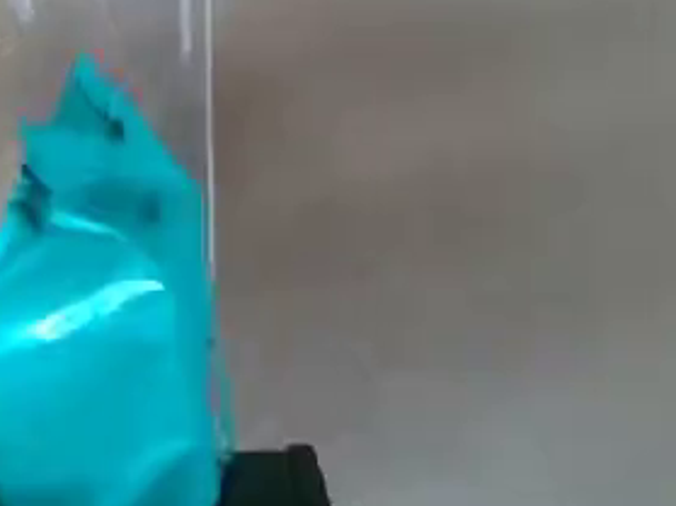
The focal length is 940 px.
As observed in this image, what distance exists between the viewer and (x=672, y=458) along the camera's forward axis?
0.846 ft

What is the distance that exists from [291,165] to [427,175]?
3.3cm

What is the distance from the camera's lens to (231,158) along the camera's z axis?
228mm

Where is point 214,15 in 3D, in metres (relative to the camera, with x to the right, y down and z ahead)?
(-0.029, -0.056, 0.216)

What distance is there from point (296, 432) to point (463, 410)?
0.143ft

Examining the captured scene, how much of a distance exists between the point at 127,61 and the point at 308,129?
4.7 centimetres

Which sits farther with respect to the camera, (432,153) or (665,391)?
(665,391)

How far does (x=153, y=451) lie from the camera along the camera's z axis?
4.47 inches

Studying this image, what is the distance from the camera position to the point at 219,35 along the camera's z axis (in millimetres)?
217

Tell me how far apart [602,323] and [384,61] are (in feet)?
0.28

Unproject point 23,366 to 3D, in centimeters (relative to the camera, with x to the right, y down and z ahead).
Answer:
(-3.8, 1.4, 10.9)

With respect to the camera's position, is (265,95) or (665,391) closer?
(265,95)

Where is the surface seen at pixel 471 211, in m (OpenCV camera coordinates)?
(0.031, -0.010, 0.234)

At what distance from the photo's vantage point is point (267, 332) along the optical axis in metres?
0.24

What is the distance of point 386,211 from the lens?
23.3cm

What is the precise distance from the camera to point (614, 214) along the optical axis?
0.771 ft

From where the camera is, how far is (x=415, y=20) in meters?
0.22

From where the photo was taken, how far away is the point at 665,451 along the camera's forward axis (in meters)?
0.26

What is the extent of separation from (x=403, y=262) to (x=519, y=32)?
61 millimetres

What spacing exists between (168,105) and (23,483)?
0.417 ft

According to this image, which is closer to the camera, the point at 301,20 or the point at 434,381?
the point at 301,20
